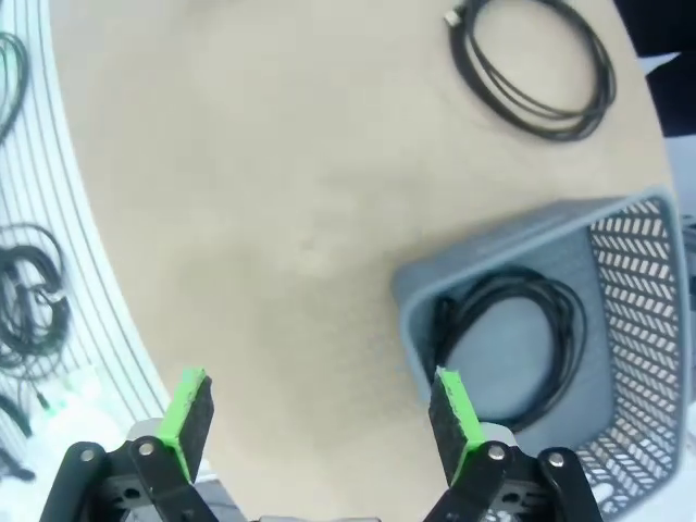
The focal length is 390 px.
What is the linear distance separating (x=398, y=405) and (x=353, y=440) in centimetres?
5.9

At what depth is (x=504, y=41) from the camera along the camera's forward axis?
304 mm

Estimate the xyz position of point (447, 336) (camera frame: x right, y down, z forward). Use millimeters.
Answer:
(86, 57, 333)

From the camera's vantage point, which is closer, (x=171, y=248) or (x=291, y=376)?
(x=171, y=248)

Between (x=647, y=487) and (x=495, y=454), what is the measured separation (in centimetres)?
36.7

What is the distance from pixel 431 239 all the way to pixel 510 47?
200 mm

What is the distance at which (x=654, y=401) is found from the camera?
291mm

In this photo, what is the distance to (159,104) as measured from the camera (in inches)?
12.14

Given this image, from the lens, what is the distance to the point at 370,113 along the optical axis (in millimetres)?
317

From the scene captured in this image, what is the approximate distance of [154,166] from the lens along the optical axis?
0.32m

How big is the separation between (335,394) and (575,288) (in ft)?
0.84

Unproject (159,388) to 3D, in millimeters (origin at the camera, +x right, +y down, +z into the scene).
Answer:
(-273, 171, 510)

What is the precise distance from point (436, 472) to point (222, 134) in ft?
1.30

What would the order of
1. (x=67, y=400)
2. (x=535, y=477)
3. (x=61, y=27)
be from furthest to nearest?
(x=67, y=400) → (x=61, y=27) → (x=535, y=477)

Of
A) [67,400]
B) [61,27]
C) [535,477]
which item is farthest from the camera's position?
[67,400]

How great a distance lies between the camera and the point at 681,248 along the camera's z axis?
0.717ft

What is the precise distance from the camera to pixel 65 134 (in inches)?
17.28

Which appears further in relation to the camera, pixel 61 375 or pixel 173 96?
pixel 61 375

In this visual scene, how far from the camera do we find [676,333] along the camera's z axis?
0.789 ft

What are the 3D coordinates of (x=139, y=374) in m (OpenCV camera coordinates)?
(-0.303, 0.151, 0.505)

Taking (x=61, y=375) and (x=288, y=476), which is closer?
(x=288, y=476)

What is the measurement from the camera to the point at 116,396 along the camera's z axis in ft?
1.68

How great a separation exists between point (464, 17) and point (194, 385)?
1.137 feet
